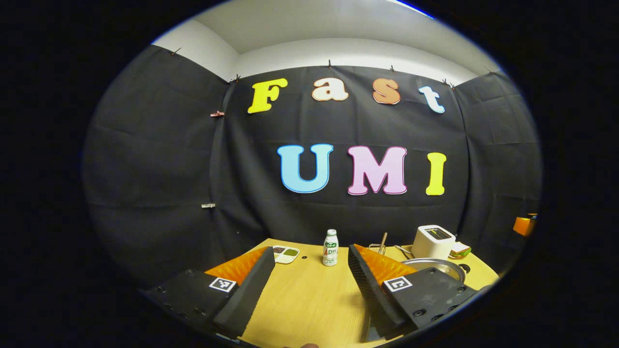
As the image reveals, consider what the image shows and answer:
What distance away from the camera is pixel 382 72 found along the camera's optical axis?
2.823 feet

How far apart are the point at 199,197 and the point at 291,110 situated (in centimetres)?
87.3

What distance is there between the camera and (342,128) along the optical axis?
865 millimetres

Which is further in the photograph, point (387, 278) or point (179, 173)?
point (179, 173)

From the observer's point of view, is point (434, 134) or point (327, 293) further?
point (434, 134)

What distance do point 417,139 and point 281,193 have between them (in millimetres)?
938

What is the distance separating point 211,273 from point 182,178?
36.18 inches

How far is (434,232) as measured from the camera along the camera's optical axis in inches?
18.57

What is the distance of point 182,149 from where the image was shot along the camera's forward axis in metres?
0.68

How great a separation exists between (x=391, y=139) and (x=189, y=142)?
4.094ft

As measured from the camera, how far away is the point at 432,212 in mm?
725

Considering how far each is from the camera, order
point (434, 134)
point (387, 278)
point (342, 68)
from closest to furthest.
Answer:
1. point (387, 278)
2. point (434, 134)
3. point (342, 68)

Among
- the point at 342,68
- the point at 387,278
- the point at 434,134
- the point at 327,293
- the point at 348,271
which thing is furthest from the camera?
the point at 342,68

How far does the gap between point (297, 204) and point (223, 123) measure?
2.785 feet

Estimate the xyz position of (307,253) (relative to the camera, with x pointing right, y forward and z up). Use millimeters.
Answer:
(-8, 708, -444)

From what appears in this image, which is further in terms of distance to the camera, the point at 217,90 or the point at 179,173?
the point at 217,90

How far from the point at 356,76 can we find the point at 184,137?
126.6 centimetres

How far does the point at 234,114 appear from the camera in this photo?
0.95 meters

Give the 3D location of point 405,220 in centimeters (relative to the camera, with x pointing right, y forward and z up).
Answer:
(56.7, 75.9, -29.1)

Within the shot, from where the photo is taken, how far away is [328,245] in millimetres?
572

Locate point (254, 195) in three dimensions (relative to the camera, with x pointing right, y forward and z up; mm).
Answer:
(-325, 874, -122)

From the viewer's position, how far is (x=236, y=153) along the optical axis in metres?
0.91

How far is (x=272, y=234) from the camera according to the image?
867mm
